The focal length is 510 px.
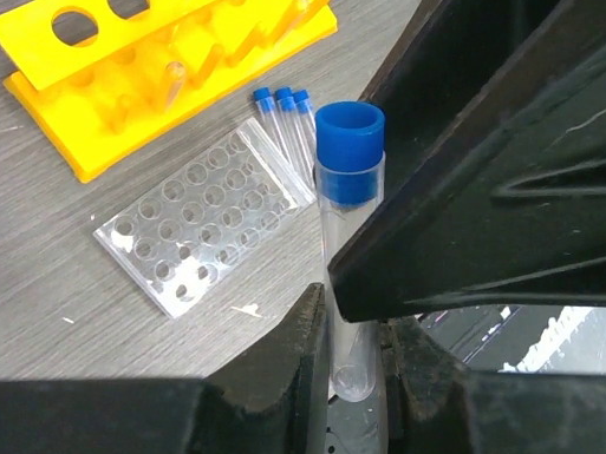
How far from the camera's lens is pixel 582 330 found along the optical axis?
20.46 inches

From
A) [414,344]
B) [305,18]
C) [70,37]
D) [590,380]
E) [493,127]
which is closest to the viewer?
[590,380]

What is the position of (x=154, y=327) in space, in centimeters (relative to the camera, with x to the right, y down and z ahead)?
(-10.3, 7.0, 36.9)

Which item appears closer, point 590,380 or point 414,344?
point 590,380

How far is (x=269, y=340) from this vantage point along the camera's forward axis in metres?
0.101

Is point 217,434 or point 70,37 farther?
point 70,37

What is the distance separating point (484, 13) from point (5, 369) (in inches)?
13.77

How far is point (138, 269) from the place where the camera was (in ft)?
1.190

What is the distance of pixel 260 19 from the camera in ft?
1.300

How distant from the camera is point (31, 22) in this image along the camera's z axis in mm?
270

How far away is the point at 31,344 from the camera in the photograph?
0.342m

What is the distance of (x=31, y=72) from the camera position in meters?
0.269

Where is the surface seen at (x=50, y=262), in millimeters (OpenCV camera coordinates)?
(-163, 23, 348)

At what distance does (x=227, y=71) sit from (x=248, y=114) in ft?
0.119

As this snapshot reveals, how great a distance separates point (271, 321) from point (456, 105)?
0.312 metres

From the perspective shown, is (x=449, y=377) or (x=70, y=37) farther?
(x=70, y=37)

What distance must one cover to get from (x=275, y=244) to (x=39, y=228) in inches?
6.31

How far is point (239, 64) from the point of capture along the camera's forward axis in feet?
1.271

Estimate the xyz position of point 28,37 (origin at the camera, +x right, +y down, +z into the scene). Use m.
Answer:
(-0.135, -0.095, 0.270)

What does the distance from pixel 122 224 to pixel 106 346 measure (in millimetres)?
83

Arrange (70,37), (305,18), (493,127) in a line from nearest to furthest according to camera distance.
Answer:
(493,127), (70,37), (305,18)

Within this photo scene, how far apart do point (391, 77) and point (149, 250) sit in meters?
0.292

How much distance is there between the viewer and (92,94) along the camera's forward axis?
351 mm
